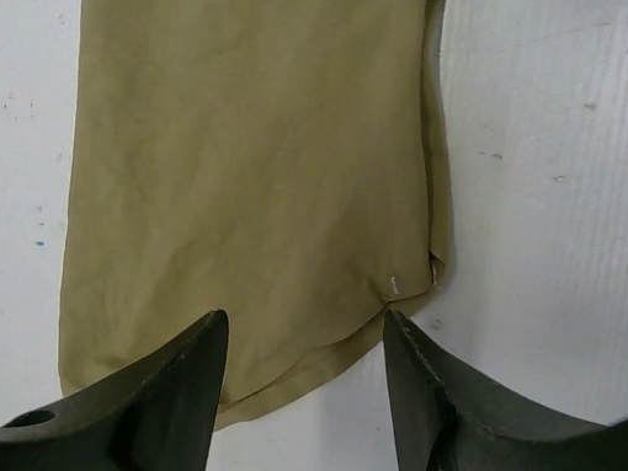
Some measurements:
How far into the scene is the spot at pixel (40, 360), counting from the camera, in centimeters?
That's 26.5 centimeters.
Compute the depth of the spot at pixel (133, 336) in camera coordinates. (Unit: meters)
About 0.232 meters from the camera.
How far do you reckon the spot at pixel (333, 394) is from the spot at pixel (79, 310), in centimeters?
I get 13.6 centimeters.
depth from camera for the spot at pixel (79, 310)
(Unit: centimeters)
Roughly 24.4 centimeters from the viewpoint.
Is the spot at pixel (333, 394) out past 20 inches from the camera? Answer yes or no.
no
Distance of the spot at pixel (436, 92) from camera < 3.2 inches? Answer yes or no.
no
